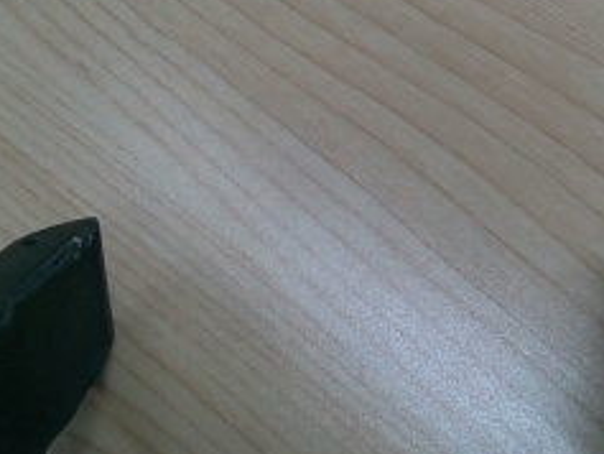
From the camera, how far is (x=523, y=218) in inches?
4.15

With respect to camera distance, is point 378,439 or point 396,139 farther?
point 396,139

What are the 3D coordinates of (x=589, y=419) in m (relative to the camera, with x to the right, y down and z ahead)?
(0.048, 0.032, 0.090)

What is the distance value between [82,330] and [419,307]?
0.182 feet

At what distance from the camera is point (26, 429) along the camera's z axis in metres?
0.067

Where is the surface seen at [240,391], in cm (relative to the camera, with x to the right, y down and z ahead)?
(-1.0, 2.8, 9.6)

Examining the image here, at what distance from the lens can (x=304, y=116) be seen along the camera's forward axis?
117mm

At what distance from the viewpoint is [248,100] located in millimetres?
120

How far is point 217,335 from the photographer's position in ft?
0.327

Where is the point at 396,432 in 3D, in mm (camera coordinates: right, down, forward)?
(16, 34, 92)

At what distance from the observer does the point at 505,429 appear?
0.297ft

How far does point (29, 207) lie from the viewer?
11.2cm

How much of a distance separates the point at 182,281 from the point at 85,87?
0.052 metres

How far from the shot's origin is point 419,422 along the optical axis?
9.2cm

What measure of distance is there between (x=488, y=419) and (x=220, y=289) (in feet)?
0.169

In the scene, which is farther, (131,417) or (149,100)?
(149,100)

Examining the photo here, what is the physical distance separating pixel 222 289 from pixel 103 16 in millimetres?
75

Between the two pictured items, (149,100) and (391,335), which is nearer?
(391,335)

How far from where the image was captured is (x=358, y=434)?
0.092 meters

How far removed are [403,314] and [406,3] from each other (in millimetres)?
76

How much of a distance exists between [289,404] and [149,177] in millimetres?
53
